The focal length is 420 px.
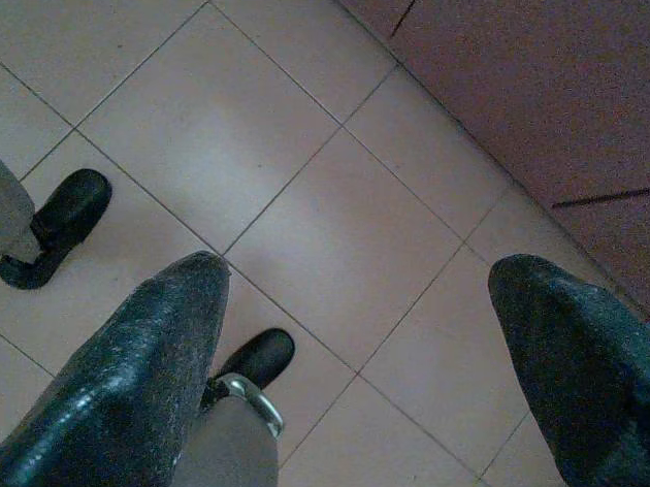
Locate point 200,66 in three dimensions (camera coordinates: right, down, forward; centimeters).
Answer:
(-19.7, -28.1, 65.2)

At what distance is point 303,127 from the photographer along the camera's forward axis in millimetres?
680

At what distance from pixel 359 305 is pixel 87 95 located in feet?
1.758

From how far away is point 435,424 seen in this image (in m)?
0.708

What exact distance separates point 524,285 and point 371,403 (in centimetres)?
65.7

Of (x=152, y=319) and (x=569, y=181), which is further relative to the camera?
(x=569, y=181)

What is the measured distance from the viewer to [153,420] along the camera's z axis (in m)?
0.063

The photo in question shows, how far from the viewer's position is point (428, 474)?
70.5 cm

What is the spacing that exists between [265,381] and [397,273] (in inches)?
10.84

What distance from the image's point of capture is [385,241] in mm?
700

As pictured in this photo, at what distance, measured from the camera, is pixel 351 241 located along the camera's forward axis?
2.262 feet

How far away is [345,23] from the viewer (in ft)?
2.276

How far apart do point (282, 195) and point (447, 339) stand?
1.229 feet

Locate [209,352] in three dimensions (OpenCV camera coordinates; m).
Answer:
(-0.025, 0.024, 0.091)

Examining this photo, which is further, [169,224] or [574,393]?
[169,224]

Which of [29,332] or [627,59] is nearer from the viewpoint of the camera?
[627,59]

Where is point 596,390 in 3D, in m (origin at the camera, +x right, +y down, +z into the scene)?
(0.042, 0.023, 0.063)

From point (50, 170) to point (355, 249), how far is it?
0.482 m

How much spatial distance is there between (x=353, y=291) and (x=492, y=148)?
332mm

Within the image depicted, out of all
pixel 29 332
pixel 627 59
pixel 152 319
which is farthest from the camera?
pixel 29 332

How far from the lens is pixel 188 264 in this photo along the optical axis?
0.087 metres

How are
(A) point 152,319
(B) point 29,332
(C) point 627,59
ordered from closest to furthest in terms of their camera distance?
(A) point 152,319 → (C) point 627,59 → (B) point 29,332

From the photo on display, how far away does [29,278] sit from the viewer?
1.887ft
